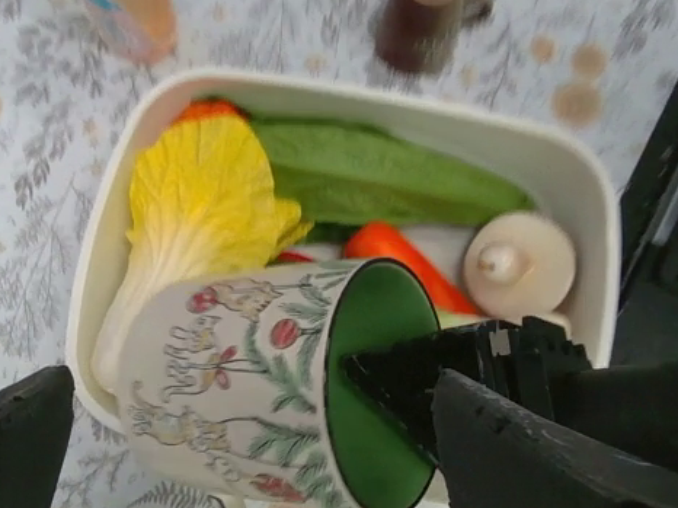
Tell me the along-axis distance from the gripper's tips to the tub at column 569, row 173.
26.9 centimetres.

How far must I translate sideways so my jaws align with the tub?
Right by 22.2 centimetres.

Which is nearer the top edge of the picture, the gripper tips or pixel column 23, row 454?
The gripper tips.

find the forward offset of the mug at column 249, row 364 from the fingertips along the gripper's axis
4.5 centimetres.

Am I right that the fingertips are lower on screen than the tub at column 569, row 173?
Yes.

